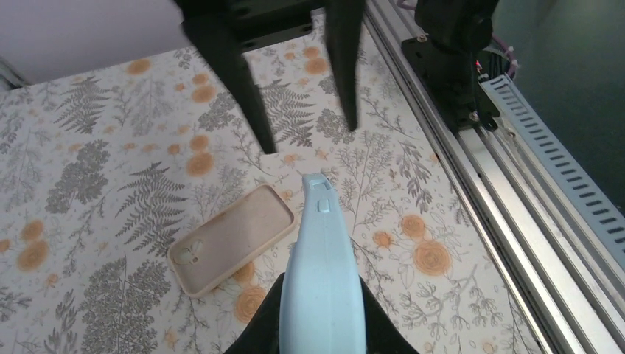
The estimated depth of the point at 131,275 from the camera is 38.1 centimetres.
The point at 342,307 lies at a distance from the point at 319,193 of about 5.3 centimetres.
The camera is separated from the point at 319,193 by 11.6 centimetres.
